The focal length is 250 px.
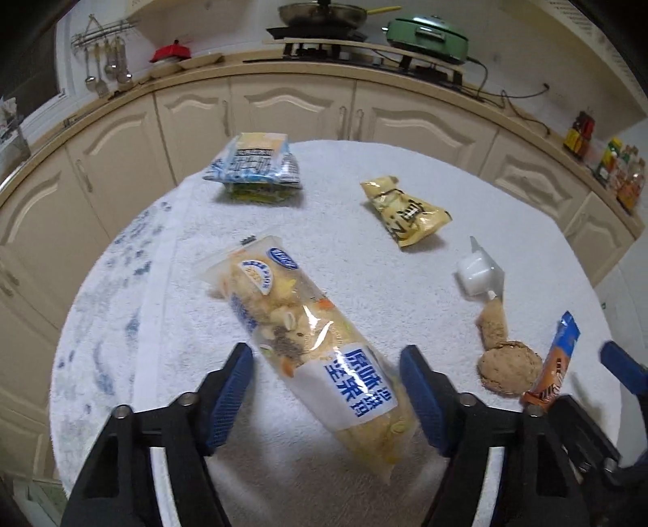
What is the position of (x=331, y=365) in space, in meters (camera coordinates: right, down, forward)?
(0.004, 0.038, 0.118)

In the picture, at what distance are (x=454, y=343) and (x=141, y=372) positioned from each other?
0.209m

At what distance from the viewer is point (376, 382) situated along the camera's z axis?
0.376 ft

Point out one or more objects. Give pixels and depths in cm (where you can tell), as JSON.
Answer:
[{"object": "green pot", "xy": [425, 36]}, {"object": "yellow packet", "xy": [405, 214], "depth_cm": 20.1}, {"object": "long clear snack bag", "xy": [316, 345]}]

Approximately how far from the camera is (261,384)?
133 millimetres

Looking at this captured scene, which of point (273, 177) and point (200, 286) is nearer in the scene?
point (200, 286)

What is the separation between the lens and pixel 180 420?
0.214ft

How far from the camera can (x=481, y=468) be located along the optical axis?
0.142 feet

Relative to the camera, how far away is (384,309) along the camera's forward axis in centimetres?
16.9

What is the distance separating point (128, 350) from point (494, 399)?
9.91 inches

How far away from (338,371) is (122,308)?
175 mm

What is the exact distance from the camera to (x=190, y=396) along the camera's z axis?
0.077 meters

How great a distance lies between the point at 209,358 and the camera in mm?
142

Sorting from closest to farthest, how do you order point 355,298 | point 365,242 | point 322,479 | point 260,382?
point 322,479
point 260,382
point 355,298
point 365,242

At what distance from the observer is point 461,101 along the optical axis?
47.2cm

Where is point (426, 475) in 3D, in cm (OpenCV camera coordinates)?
(5.5, 10.2, 10.2)

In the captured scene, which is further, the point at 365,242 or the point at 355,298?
the point at 365,242

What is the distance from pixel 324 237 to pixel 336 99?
61.2 centimetres
